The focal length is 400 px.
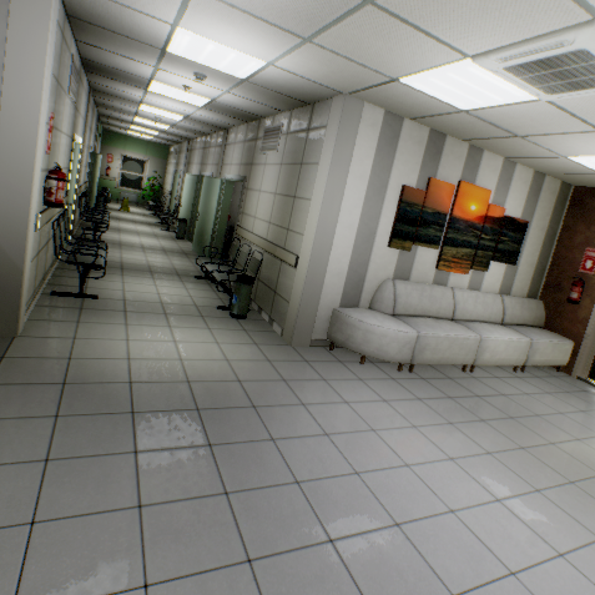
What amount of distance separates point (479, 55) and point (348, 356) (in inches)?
150

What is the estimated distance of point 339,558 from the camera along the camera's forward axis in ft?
7.61

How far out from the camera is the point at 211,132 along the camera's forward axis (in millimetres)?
11267

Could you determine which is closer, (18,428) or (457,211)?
(18,428)

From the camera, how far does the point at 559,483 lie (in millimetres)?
3450

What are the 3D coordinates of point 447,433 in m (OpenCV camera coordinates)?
(1.49, 1.33, 3.94)

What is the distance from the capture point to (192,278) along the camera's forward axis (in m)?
8.03

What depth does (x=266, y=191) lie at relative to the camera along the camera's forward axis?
6948mm

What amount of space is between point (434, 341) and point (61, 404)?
419 cm

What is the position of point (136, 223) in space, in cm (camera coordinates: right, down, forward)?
(-552, -260, 1414)

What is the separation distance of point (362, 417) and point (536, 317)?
16.4 ft

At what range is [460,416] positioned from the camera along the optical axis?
172 inches

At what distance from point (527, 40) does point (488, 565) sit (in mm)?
3406

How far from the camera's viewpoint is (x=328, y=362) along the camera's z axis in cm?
515

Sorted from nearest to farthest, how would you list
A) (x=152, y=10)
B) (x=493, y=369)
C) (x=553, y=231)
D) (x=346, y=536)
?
(x=346, y=536) < (x=152, y=10) < (x=493, y=369) < (x=553, y=231)

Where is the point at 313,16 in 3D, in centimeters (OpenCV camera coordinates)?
(13, -218, 296)

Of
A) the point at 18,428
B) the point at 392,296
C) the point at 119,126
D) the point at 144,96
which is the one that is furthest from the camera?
the point at 119,126

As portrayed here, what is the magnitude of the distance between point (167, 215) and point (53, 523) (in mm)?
13553

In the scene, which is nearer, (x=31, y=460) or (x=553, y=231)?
(x=31, y=460)

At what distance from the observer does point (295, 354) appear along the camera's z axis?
5.17 metres

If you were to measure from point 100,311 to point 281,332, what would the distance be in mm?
2346

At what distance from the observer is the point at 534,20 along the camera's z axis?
2289 millimetres

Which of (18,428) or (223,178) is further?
(223,178)
